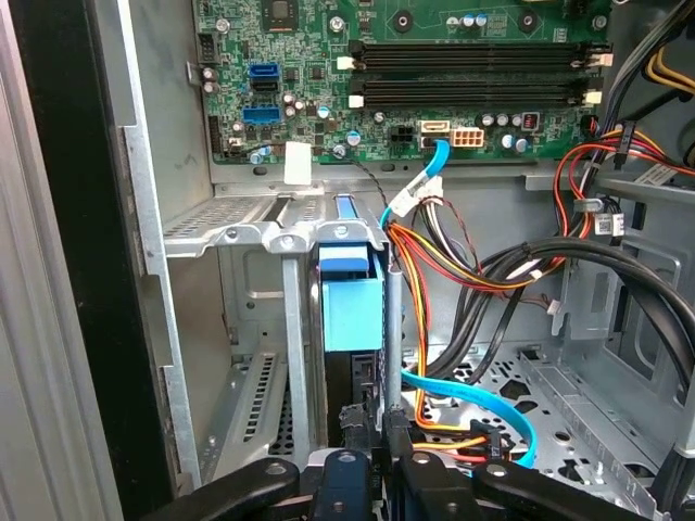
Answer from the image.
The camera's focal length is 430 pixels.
In this image, which is closer: pixel (546, 319) or pixel (161, 47)? Format: JSON
=> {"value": "pixel (161, 47)"}
please estimate depth for pixel (335, 467)
(in cm) Format: JSON
=> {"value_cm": 10.7}
what's the real distance pixel (335, 467) to pixel (510, 71)
(in cm) Format: JSON
=> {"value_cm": 25.3}
Depth reading at pixel (510, 71) in cm? Format: JSON
=> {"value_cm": 26.3}
Estimate how far from the lens pixel (201, 495) is. (in cm) Format: JSON
=> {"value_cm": 9.2}
